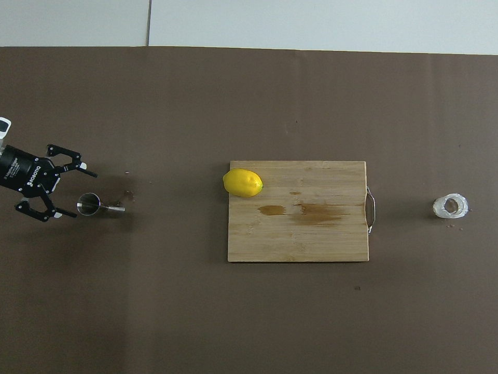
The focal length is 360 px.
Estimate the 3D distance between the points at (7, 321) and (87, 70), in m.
0.634
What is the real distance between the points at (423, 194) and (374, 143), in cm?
17.5
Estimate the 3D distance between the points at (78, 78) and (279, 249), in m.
0.684
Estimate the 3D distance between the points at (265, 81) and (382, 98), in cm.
30.5
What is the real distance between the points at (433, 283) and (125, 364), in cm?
74.2
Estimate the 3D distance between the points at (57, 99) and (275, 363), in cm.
84.6
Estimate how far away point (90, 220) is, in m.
0.854
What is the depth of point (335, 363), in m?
0.824
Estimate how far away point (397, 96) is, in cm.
92.1
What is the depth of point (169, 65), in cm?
92.6
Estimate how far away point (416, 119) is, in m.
0.906
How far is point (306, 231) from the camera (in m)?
0.849
